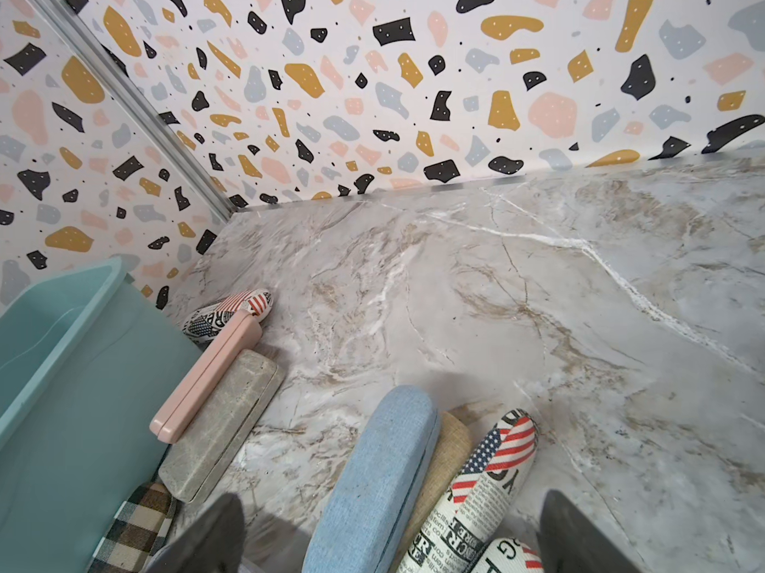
Please report the distance between the fingertips and the grey case located at (199, 458). Report lengths in inches. Format: JSON
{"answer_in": 14.8}
How far is the light blue case located at (353, 546) displaced sideways from the gripper fingers? Report lengths in inches. Format: JSON Count left as positive.
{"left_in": 1.1}
Which one, up or down in the camera frame, makes the tool point straight at the light blue case located at (353, 546)? Format: JSON
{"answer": "down"}
2 inches forward along the gripper axis — would that still leave it short of the light blue case located at (353, 546)? Format: JSON
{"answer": true}
